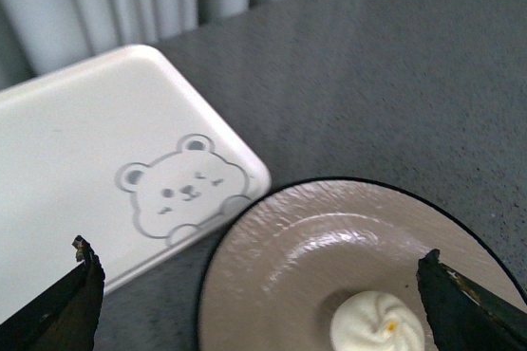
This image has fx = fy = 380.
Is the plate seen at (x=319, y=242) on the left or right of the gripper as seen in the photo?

right

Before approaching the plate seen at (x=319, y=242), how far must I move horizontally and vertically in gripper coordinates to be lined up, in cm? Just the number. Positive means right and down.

[6.6, 11.1]

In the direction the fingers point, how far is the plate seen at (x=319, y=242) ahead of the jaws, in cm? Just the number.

15.6

